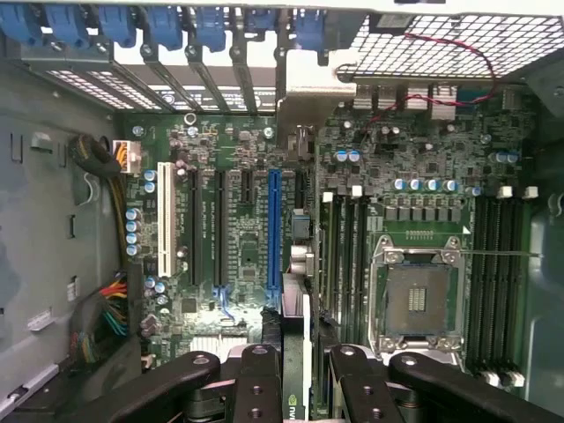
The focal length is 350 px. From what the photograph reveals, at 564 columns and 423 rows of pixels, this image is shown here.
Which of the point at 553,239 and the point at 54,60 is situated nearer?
the point at 54,60

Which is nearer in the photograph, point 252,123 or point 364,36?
point 364,36

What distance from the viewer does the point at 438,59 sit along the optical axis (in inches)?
7.82

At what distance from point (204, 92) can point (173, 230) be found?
0.354 ft

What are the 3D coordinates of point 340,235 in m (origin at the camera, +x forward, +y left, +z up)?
(0.272, -0.046, -0.016)

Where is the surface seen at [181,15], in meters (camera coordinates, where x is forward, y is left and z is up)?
(0.148, 0.043, 0.086)

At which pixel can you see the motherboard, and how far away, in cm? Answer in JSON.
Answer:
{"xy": [239, 176], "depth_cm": 26.9}

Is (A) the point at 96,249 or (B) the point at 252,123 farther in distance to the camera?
(B) the point at 252,123

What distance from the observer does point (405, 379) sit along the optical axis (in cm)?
9.4

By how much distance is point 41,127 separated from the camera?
7.17 inches

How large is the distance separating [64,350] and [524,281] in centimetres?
33.6

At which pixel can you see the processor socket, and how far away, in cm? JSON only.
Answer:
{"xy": [419, 295], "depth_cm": 27.7}

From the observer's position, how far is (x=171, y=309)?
0.28 meters

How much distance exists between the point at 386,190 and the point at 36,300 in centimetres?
23.9

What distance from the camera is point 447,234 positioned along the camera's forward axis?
27.5 cm

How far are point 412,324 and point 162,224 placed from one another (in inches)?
8.32

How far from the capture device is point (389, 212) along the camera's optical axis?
0.27 m

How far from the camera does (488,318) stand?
278mm

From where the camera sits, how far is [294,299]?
0.460 ft

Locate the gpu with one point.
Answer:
(306, 318)
